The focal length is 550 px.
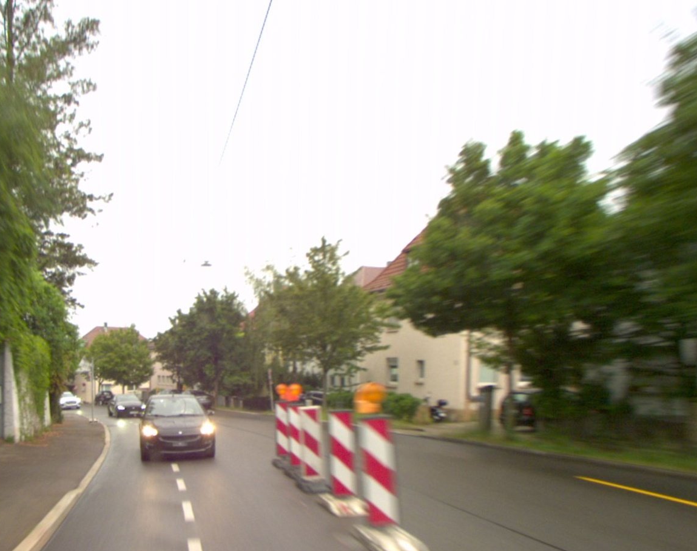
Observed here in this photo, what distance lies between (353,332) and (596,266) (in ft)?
40.9

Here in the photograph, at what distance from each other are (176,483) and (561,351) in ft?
36.2

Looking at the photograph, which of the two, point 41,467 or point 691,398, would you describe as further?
point 691,398

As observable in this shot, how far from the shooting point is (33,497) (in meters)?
6.89

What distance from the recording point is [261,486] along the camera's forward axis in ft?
28.3

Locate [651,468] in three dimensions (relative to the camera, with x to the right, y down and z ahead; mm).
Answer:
(5197, 3558, 11217)

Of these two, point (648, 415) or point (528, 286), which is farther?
point (648, 415)

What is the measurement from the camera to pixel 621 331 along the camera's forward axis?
16.8 meters

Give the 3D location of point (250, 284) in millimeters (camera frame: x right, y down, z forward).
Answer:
(-7674, 593, 41893)

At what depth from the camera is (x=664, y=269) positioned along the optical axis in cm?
1279

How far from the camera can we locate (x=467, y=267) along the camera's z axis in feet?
47.3

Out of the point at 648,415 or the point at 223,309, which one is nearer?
the point at 648,415

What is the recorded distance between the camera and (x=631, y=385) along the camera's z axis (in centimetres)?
1876

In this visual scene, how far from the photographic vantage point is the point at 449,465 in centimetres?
1160

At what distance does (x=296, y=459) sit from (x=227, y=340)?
32.8 metres

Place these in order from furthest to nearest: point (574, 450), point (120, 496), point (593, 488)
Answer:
point (574, 450)
point (593, 488)
point (120, 496)

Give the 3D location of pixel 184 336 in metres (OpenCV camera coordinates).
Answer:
(-11.73, 4.03, 37.84)

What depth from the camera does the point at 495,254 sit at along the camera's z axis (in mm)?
16304

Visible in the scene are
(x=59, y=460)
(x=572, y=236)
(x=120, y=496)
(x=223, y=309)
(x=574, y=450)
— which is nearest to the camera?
(x=120, y=496)

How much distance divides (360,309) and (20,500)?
2086 centimetres

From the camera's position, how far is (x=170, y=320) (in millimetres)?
46322

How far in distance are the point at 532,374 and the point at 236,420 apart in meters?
13.2

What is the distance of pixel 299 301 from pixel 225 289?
483 inches
